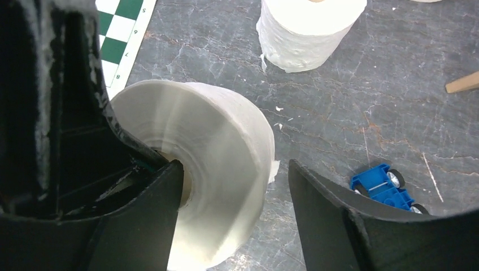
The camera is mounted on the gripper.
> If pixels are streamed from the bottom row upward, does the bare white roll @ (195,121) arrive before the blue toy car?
no
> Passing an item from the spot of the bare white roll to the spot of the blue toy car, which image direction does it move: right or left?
right
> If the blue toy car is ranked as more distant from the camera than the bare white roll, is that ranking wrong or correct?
correct
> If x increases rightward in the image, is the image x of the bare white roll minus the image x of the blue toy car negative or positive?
negative
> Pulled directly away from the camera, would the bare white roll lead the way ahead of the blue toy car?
no
